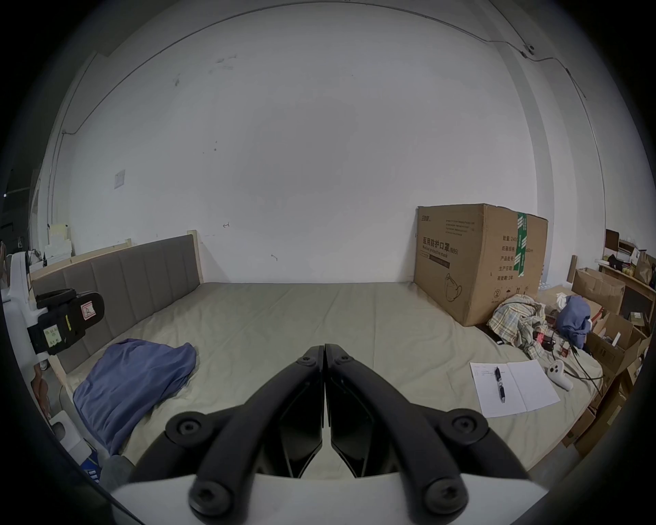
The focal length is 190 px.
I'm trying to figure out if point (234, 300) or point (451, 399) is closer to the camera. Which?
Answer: Point (451, 399).
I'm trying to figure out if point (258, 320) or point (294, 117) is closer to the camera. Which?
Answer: Point (258, 320).
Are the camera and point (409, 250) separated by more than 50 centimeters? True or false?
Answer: True.
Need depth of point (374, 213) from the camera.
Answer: About 113.1 centimeters.
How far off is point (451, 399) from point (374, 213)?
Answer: About 101.8 centimeters.
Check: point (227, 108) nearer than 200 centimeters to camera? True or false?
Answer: True.
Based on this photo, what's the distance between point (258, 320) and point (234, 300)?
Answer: About 28.0 centimeters.
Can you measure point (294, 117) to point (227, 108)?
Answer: About 53.1 centimeters.
